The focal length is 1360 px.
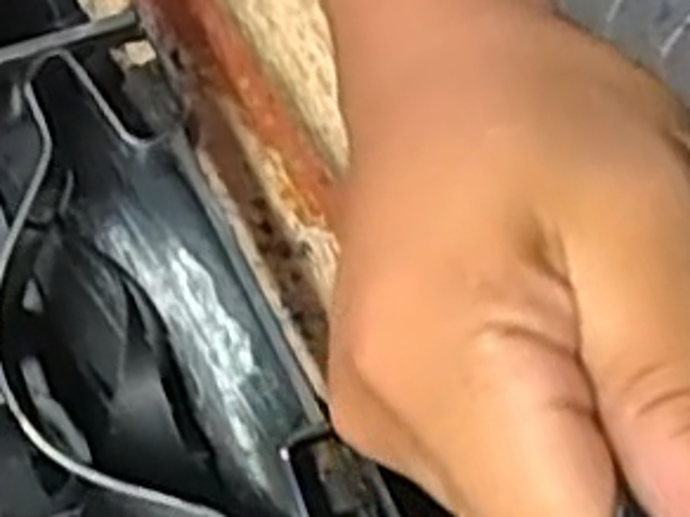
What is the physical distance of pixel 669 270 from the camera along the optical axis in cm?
20.9

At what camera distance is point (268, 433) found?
1.257ft

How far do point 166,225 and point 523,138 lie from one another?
0.196 meters

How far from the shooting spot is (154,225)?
395 mm

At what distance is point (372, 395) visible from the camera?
0.712 ft

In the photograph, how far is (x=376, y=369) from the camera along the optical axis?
213 mm

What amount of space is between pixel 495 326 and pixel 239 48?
0.725 feet

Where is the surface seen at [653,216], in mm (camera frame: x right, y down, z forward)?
(46, -7, 211)

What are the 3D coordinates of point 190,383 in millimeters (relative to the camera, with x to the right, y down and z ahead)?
(-45, 36, 388)

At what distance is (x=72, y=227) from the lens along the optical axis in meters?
0.399

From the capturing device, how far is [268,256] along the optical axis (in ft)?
1.306

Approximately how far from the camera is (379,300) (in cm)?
21.5

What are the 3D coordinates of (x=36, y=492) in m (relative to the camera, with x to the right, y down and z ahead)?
(-0.087, 0.066, 0.377)

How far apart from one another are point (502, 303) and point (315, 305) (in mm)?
189

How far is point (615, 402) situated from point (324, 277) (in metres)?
0.194

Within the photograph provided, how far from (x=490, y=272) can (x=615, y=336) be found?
0.83 inches

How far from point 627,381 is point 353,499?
0.171m

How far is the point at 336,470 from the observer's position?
1.206 feet
